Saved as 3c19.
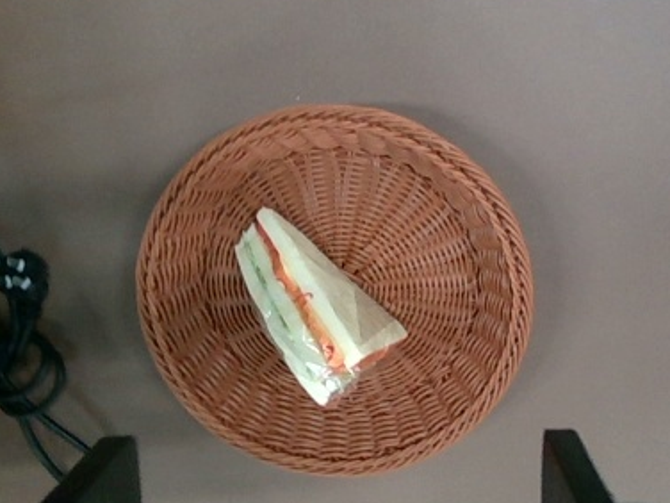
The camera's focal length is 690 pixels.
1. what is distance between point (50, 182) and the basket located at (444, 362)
34.5 cm or so.
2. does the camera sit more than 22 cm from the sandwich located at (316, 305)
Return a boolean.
true
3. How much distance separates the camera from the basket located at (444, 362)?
The basket located at (444, 362) sits about 56.8 cm away.
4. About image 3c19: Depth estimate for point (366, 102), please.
Maybe 52.5 cm.
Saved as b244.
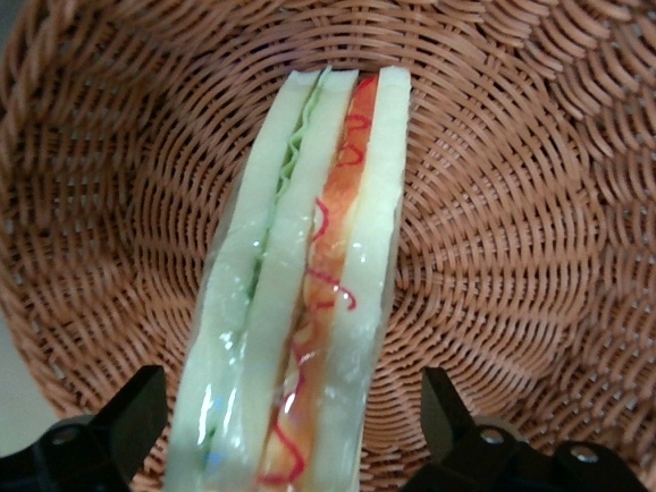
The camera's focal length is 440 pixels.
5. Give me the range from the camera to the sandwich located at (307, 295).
Depth: 12.1 cm.
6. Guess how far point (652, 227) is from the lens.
Depth: 16.2 cm.
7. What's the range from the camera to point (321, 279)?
Approximately 12.3 cm.
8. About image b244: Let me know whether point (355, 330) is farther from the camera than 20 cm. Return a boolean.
false
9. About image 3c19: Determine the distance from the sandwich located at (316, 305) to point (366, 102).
They're about 16.1 cm apart.
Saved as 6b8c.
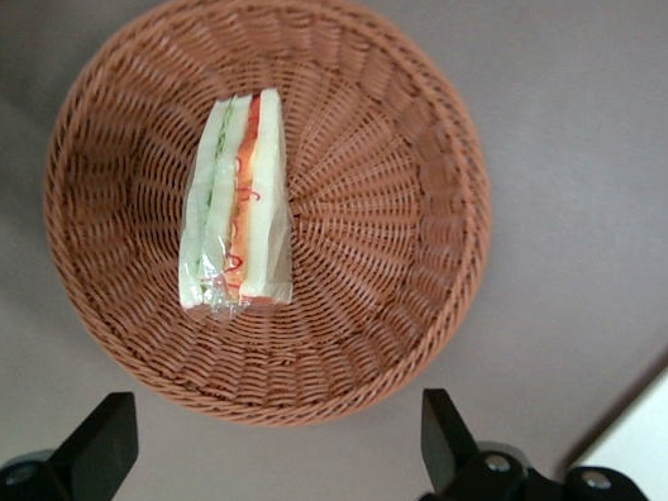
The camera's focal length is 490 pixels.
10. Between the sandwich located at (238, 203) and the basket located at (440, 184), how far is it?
Around 13.8 cm, point to point.
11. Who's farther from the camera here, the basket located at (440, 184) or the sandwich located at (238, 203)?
I think the basket.
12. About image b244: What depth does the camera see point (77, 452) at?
Point (77, 452) sits about 9.9 cm away.
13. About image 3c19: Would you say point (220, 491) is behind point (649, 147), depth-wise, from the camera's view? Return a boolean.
true
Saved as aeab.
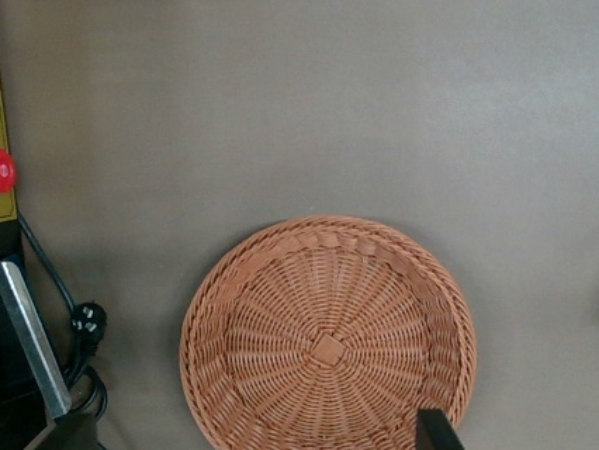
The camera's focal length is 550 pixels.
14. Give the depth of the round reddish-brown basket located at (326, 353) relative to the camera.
57.8 cm from the camera.
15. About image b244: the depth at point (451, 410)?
I'd say 12.0 cm.
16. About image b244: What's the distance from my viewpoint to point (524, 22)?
That's 15.0 cm.
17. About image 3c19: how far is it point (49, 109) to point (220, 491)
Around 35.6 cm.
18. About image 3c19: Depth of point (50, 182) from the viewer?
Its depth is about 57.7 cm.
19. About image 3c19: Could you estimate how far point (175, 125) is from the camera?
I'd say 55.0 cm.
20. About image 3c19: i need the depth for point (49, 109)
55.9 cm from the camera.
